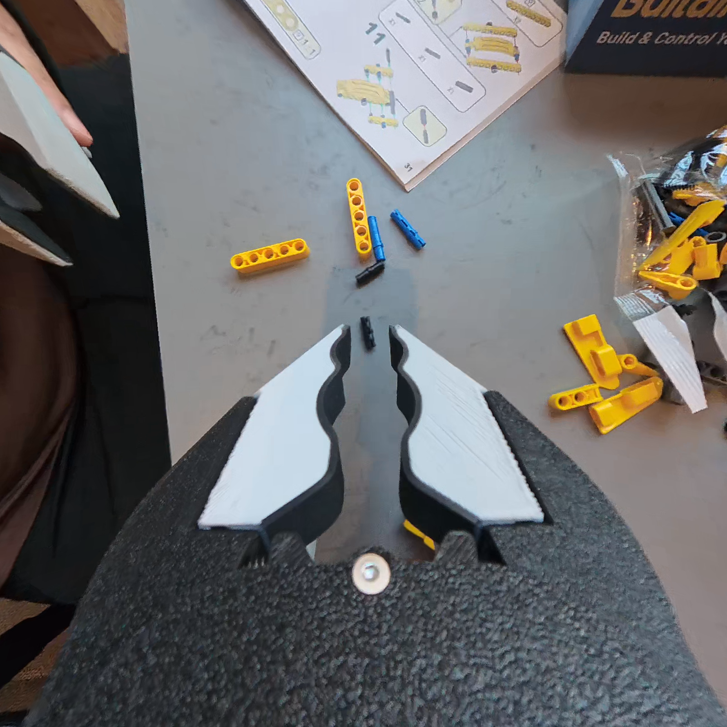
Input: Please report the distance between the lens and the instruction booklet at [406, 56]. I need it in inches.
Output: Somewhere near 7.0 inches.
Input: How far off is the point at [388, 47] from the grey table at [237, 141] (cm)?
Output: Somewhere around 9.5 centimetres.
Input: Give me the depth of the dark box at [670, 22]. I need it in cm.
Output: That's 14.2 centimetres.
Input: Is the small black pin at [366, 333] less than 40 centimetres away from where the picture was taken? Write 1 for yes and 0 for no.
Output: 1
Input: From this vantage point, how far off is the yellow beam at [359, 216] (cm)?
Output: I'd say 17.2 centimetres.
